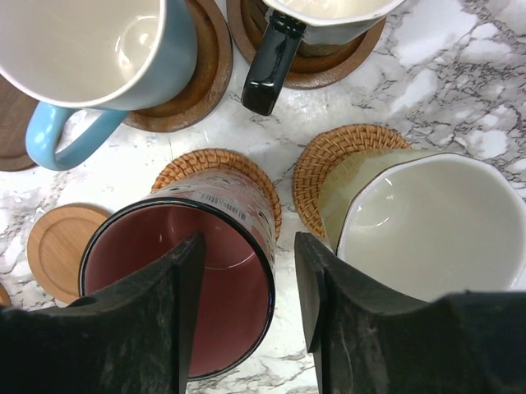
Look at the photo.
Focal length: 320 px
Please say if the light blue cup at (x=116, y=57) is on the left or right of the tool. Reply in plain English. Left, I think.
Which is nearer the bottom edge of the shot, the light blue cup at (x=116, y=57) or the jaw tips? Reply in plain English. The jaw tips are closer to the bottom edge than the light blue cup at (x=116, y=57).
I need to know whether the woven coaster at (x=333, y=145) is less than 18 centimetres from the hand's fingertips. Yep
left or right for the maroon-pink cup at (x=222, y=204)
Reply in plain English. Left for the maroon-pink cup at (x=222, y=204).
